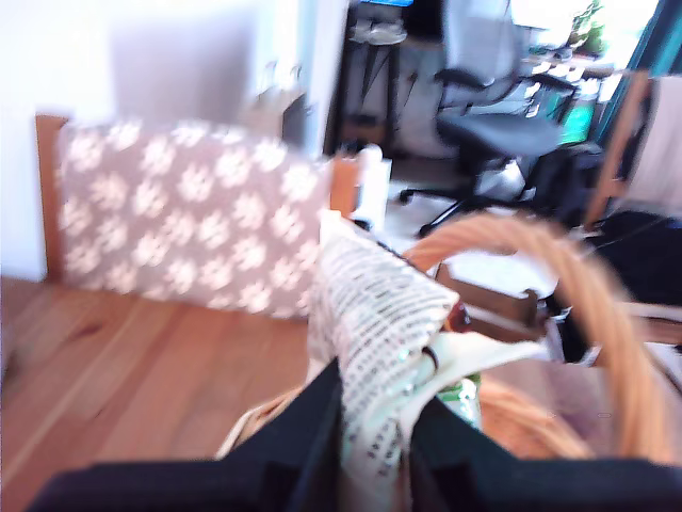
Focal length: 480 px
What's the camera depth reading for the point at <488, 133>? 156.2 cm
Say whether the point at <344, 310> is located less than 19 cm from the camera that shot this. Write 1 for yes and 0 for no. 1
From the camera's point of view, is the point at <205, 382> or the point at <131, 32> farther away? the point at <131, 32>
